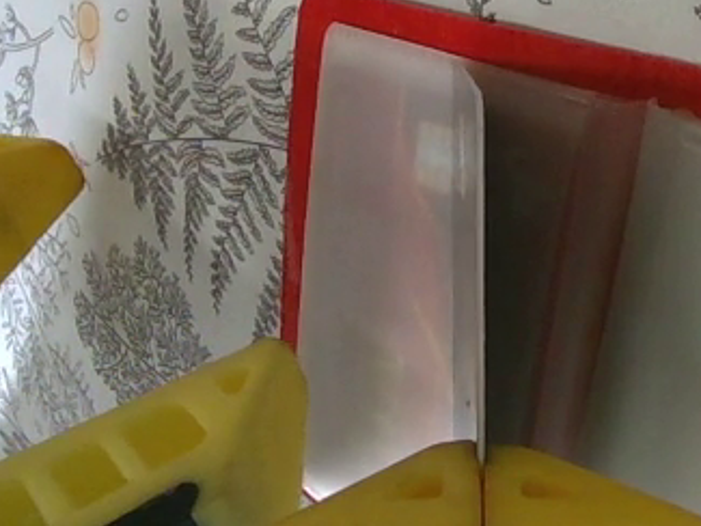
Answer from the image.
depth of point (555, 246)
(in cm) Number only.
11.7
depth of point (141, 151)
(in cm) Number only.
22.3
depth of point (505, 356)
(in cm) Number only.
12.7
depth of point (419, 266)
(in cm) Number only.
14.1
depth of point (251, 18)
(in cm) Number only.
17.8
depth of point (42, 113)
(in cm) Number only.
26.7
